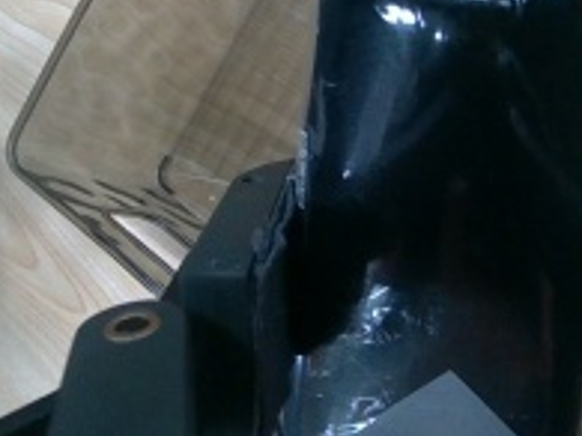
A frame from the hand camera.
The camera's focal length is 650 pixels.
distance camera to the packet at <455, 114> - 0.07 m
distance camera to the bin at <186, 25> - 0.27 m
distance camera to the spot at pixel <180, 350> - 0.07 m
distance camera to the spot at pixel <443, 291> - 0.07 m
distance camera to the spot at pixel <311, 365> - 0.08 m
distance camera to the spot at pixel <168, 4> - 0.26 m
